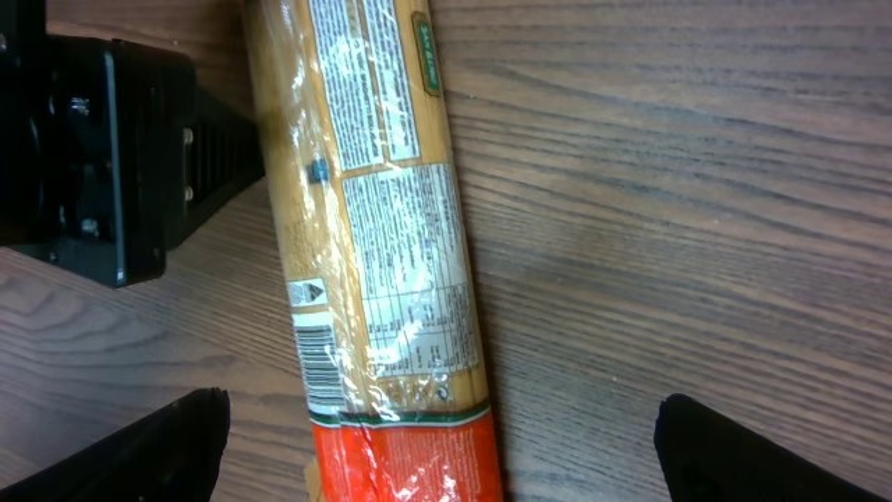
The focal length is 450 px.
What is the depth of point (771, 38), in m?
0.159
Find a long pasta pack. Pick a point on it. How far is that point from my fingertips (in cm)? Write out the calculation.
Where the fingertips would meet: at (440, 415), depth: about 9.5 cm
Long pasta pack: at (344, 69), depth: about 17.2 cm
Ahead = object depth - fingertip depth = 17.2 - 9.5 = 7.7 cm
Right of the fingertips: about -3.7 cm
Down from the fingertips: about -10.4 cm
Distance = sqrt(ahead^2 + right^2 + down^2) = sqrt(7.7^2 + (-3.7)^2 + (-10.4)^2) = 13.5 cm
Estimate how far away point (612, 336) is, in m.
0.182
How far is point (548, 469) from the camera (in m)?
0.194
